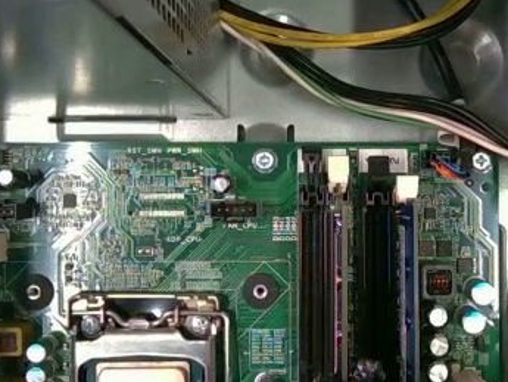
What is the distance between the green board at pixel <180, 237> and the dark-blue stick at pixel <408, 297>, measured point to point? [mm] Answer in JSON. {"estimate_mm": 77}
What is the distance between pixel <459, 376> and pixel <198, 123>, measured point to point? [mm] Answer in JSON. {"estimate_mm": 121}
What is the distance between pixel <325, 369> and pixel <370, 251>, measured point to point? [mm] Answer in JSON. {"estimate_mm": 40}
